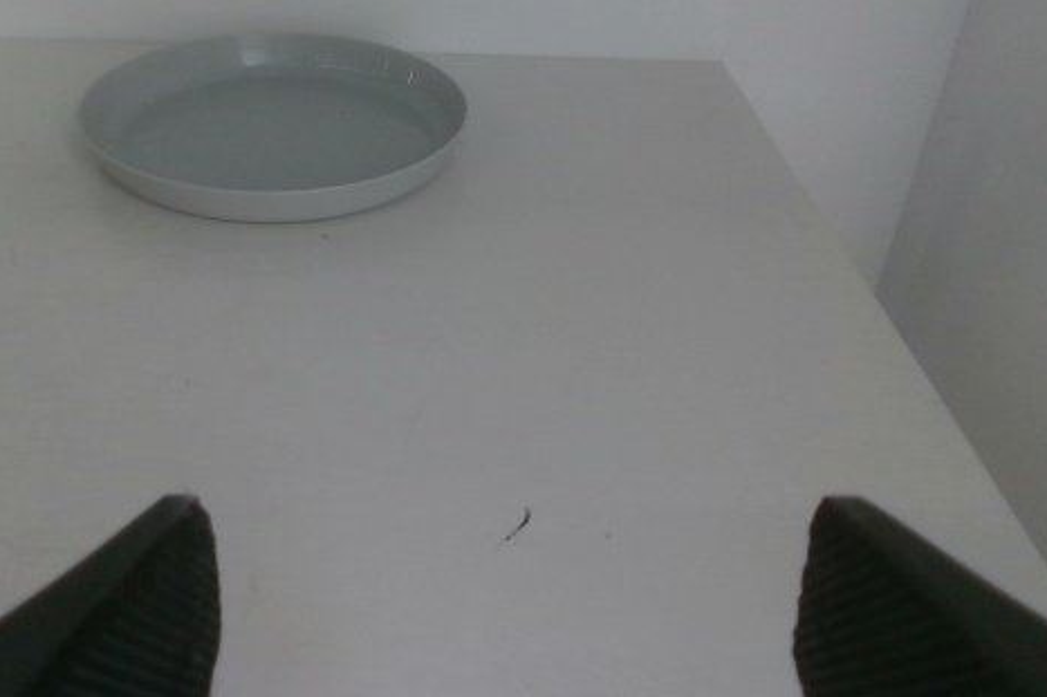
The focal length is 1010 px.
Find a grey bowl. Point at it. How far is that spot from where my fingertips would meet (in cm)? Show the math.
Where the fingertips would meet: at (518, 561), depth ≈ 11.9 cm
Grey bowl: at (276, 122), depth ≈ 53.0 cm
Forward = object depth - fingertip depth = 53.0 - 11.9 = 41.1 cm
Right of the fingertips ≈ -10.3 cm
Down from the fingertips ≈ -12.0 cm
Total distance = √(forward² + right² + down²) = √(41.1² + (-10.3)² + (-12.0)²) = 44.0 cm
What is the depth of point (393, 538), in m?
0.304
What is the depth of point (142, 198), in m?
0.461
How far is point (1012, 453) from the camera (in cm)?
57.2
